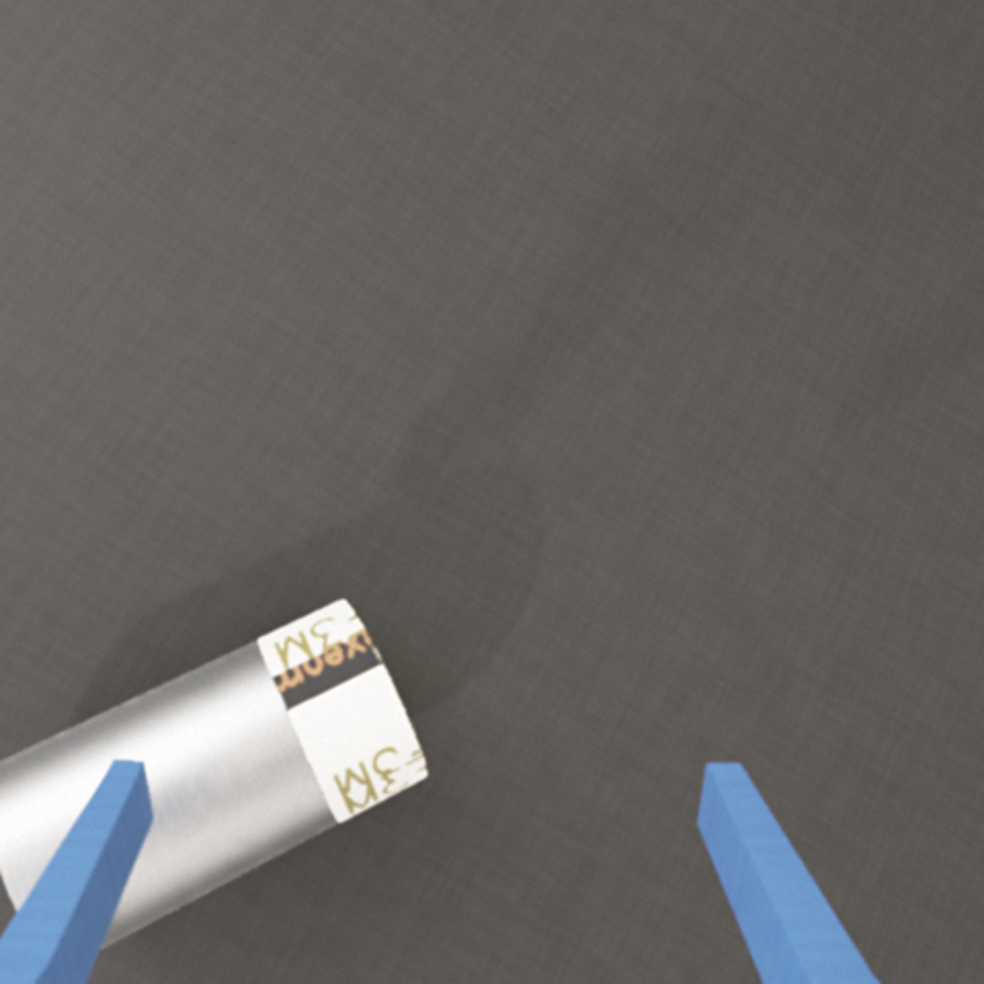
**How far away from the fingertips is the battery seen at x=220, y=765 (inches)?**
It's 1.3 inches.

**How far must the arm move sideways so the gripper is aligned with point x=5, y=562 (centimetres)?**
Just about 7.7 centimetres to the left.

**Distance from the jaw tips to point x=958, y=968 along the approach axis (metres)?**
Estimated 0.039 metres.

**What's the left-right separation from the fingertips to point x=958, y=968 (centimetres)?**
Best guess: 11.0 centimetres to the right.

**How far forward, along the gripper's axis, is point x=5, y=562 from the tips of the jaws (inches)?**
Still 2.0 inches.

